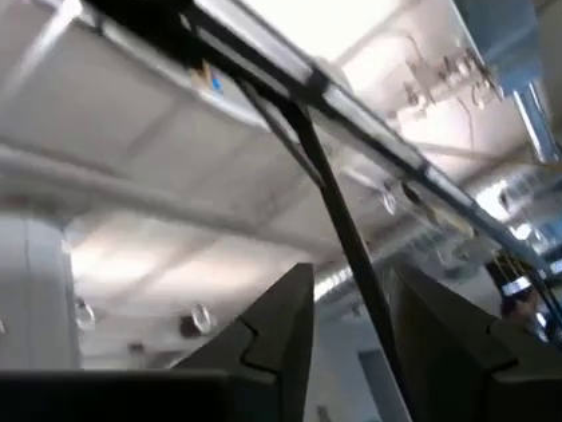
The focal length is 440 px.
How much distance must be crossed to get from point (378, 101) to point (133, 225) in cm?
184.9

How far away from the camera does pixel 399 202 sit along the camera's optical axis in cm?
377.4

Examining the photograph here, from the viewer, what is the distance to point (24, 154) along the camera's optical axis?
7.053 feet

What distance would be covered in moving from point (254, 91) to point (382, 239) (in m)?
3.643

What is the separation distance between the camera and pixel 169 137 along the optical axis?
241.5 cm

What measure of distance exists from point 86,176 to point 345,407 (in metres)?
3.775

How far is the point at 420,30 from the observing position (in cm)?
237.7

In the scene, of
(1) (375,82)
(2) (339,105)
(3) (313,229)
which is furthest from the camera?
(3) (313,229)

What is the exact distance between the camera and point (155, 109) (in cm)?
223.1

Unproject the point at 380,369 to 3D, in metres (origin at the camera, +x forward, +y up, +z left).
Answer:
(5.099, -1.886, -1.198)

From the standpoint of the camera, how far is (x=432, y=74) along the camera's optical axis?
265.5cm

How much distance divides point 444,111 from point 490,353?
10.593ft

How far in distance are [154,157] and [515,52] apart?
7.039ft

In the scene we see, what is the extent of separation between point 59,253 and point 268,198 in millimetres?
1371

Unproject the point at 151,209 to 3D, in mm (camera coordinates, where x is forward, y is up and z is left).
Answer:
(2728, 10, 786)

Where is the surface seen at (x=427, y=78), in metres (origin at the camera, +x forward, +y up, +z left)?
(2.681, 0.850, -0.941)

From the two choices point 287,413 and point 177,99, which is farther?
point 177,99

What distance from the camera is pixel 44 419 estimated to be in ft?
0.116

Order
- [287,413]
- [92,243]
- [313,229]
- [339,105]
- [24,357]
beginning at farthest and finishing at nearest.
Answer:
1. [313,229]
2. [92,243]
3. [24,357]
4. [339,105]
5. [287,413]

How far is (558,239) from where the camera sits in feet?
15.656

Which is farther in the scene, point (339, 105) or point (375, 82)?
point (375, 82)

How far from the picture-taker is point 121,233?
3.075 metres
